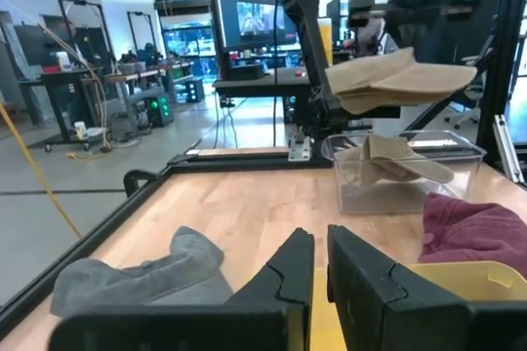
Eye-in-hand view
Sideways, where's the brim at pixel x=425, y=78 compared to the fingertips? Tell me briefly.
Roughly 0.165 meters right for the brim at pixel x=425, y=78.

How far left/right must the TCP travel to sit in line with the beige hat at pixel x=387, y=77? Tell me briefly.
It comes to 0.120 meters right.

camera image wise should i go up or down to be aiming at the beige hat at pixel x=387, y=77
Tell me briefly.
Should be up.

Homework: given the wrist camera view, must the robot's hand move up or down to point directly at the brim at pixel x=425, y=78? Tell me briefly.
The answer is up.

